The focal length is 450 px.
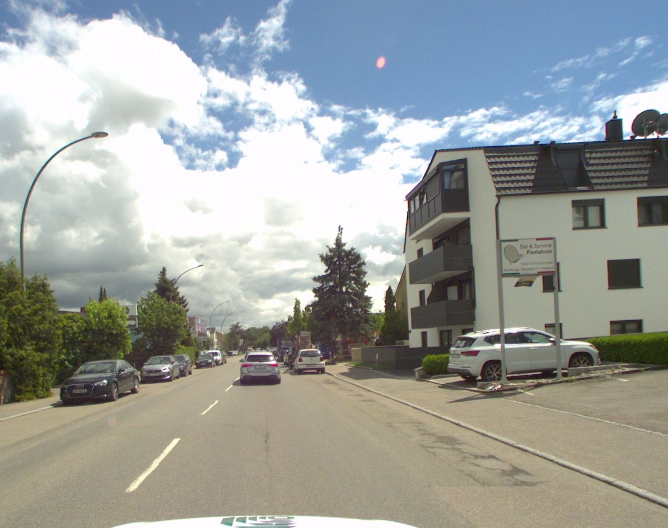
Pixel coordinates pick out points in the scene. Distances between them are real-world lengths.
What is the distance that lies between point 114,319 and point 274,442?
66.4 ft

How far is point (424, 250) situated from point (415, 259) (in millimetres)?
1640

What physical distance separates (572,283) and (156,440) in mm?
21184

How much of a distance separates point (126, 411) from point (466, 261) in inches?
753

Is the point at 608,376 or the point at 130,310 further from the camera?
the point at 130,310

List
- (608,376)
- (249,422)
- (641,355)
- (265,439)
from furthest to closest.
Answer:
(641,355)
(608,376)
(249,422)
(265,439)

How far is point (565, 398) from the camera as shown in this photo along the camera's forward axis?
11.1 metres

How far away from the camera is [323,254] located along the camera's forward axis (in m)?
43.7

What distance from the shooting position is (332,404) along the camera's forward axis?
11993 mm

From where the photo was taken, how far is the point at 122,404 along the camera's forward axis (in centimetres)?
1244

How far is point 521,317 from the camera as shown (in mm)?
22510

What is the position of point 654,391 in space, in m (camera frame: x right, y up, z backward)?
(6.71, -2.79, -10.80)

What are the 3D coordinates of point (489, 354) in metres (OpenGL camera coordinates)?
(4.55, -2.77, -14.52)

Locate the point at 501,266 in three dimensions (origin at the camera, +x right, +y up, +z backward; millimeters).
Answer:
(4493, -164, -13863)

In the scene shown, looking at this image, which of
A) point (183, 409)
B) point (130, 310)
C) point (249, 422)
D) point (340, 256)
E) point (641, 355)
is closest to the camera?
point (249, 422)

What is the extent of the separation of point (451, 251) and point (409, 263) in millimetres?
9632

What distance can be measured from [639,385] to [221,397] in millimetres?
10919

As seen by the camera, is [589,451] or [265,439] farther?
[265,439]

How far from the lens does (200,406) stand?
1186cm

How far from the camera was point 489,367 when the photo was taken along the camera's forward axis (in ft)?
47.4

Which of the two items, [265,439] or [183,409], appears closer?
[265,439]

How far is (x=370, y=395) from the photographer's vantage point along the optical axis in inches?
564

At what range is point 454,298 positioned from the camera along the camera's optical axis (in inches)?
1063
